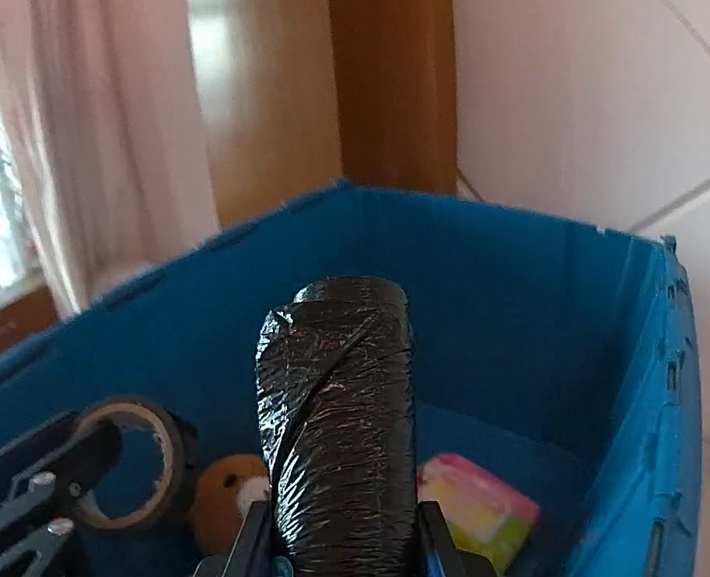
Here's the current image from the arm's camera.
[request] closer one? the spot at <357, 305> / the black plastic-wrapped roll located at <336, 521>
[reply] the black plastic-wrapped roll located at <336, 521>
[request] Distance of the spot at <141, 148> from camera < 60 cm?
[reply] nope
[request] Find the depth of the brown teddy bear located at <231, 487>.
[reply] about 34.4 cm
